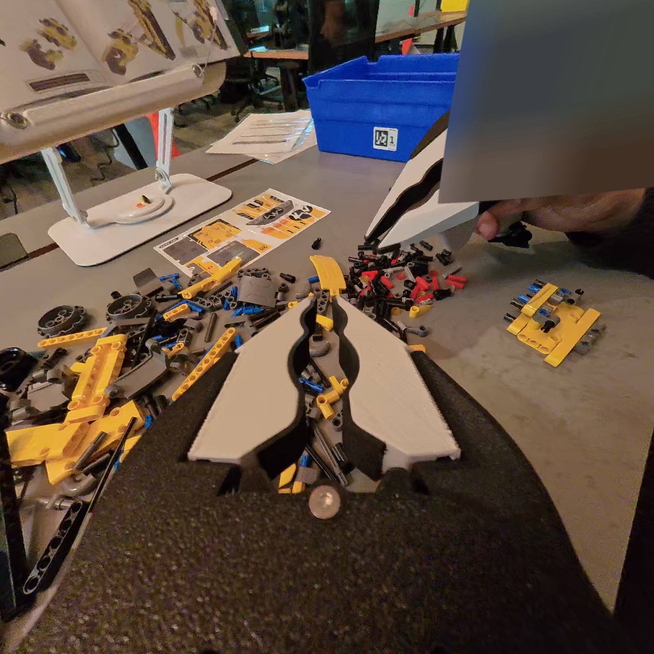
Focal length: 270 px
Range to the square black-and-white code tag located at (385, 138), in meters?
It's roughly 0.434 m from the lens.
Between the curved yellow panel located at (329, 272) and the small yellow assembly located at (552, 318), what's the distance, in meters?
About 0.178 m apart.
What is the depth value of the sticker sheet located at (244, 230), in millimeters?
Its depth is about 354 mm.
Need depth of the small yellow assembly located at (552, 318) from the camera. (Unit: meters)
About 0.196 m from the camera.
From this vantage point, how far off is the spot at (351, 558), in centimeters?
Approximately 4.5 cm.
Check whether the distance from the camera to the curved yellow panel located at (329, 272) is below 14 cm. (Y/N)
N
